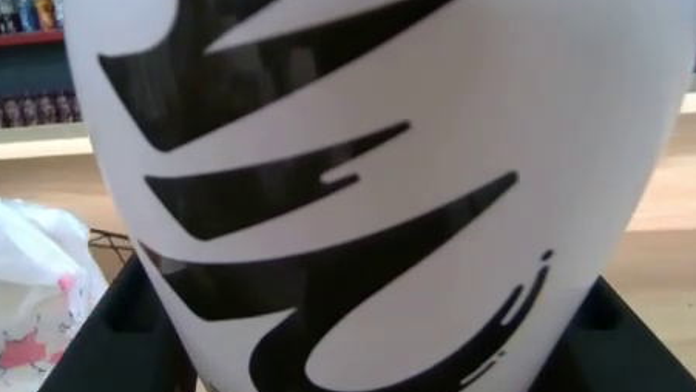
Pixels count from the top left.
Guess how far the spot at <462, 158> is from the lens. Use a full sentence. The image puts the spot at <462, 158> at a depth of 5.2 cm.
Seen from the camera, which is farther off, the spot at <10, 50> or the spot at <141, 375>? Use a full sentence. Seen from the camera, of the spot at <10, 50> and the spot at <141, 375> the further one is the spot at <10, 50>.
From the spot at <30, 297>, how far is the spot at <175, 304>? Use a full sentence. The real-world distance between the spot at <30, 297> and the spot at <175, 304> is approximately 49.0 cm.
Which sits closer to the camera, the spot at <30, 297> or the spot at <457, 318>, in this frame? Use a full sentence. Between the spot at <30, 297> and the spot at <457, 318>, the one more in the foreground is the spot at <457, 318>.
The spot at <295, 185> is how far from the camera? Answer in a sentence. The distance from the camera to the spot at <295, 185> comes out to 5.3 cm.
So how far away from us is the spot at <175, 304> in this picture? Use a full sentence. From where the picture was taken, the spot at <175, 304> is about 7.2 cm away.
